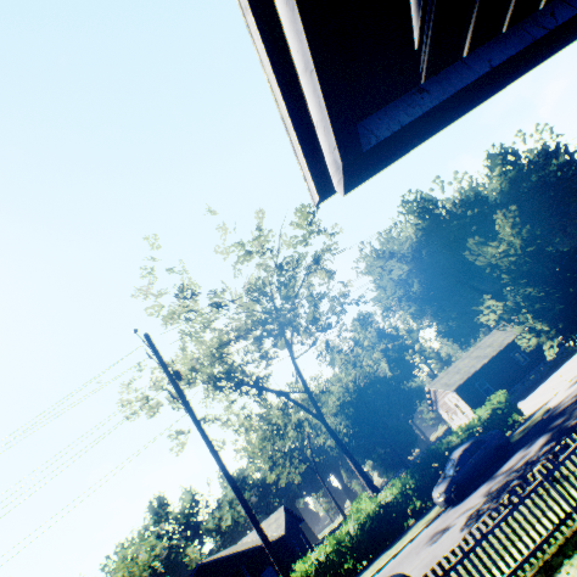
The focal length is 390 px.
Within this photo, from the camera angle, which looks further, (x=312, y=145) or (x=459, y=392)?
(x=459, y=392)

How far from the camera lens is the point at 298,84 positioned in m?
1.40

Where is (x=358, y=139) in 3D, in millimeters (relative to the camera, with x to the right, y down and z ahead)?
(274, -565, 1475)

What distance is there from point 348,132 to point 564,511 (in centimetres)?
1040

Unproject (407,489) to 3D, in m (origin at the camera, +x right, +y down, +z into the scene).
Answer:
(7.50, 12.56, 23.28)

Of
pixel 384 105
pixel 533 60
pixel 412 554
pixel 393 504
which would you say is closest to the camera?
pixel 384 105

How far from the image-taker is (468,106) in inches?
67.6

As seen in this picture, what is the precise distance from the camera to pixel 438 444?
908 inches

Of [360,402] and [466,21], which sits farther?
[360,402]

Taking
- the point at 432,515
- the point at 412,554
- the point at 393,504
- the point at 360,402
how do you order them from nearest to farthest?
1. the point at 412,554
2. the point at 432,515
3. the point at 393,504
4. the point at 360,402

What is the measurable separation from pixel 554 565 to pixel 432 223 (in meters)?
62.0

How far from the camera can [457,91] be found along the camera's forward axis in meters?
1.58

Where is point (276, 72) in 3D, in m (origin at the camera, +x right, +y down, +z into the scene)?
(-0.03, -0.73, 1.34)

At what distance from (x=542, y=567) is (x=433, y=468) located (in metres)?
16.8

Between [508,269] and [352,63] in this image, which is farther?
[508,269]

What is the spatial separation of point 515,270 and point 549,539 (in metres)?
7.90

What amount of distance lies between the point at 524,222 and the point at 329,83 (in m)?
72.4

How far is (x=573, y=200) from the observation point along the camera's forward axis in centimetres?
7058

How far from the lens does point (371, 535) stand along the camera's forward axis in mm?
21676

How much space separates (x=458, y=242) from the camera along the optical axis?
61.8m

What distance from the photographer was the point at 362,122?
159 centimetres

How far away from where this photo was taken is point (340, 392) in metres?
62.1

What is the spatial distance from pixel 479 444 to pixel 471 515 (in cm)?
528
